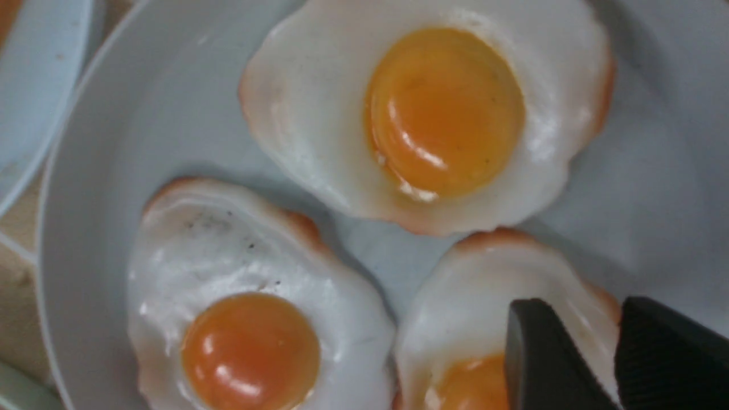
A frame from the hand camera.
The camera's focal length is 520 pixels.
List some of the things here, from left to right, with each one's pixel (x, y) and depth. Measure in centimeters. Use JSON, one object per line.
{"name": "white plate", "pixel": [45, 52], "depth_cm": 13.5}
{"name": "fried egg", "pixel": [237, 300], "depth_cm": 13.6}
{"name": "fried egg", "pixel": [439, 117], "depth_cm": 12.4}
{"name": "fried egg", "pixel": [449, 352], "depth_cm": 14.0}
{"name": "white plate", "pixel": [644, 209], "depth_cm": 13.1}

